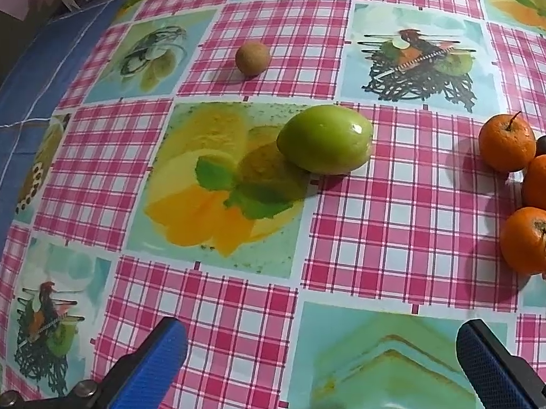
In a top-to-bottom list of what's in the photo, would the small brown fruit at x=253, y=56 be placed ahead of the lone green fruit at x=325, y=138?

Yes.

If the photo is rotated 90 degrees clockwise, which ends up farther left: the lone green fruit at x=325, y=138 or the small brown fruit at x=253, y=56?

The lone green fruit.

